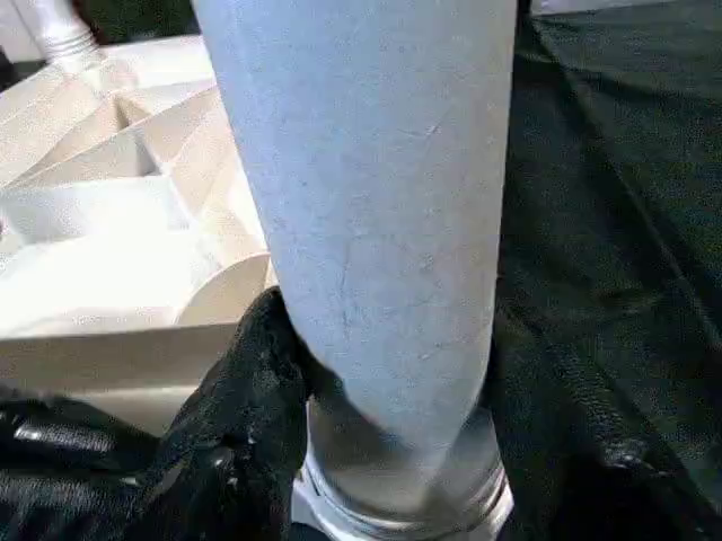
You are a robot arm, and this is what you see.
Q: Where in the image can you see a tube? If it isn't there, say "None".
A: 361,203
